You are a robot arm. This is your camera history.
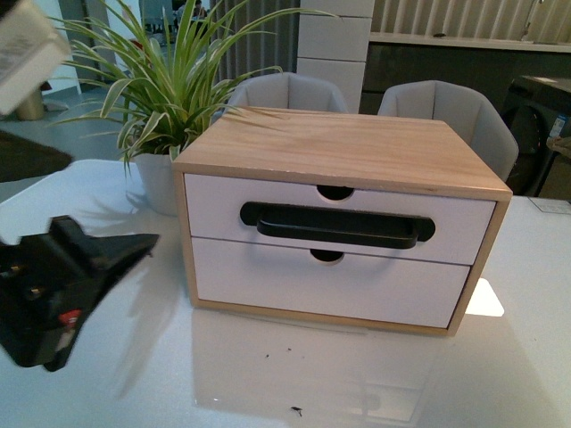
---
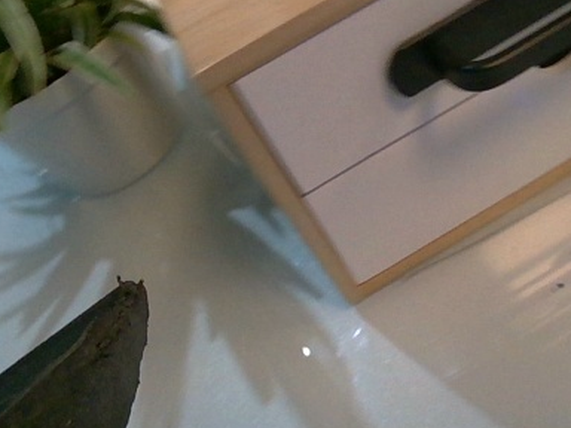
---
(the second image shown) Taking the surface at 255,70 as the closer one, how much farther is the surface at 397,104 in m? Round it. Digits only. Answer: 0.04
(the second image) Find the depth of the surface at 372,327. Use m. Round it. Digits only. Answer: 0.39
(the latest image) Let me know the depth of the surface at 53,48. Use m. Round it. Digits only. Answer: 0.44
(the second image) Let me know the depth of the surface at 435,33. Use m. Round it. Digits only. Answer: 0.26
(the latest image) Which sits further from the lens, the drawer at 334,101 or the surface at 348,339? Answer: surface at 348,339
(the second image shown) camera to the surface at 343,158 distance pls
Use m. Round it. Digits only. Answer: 0.29
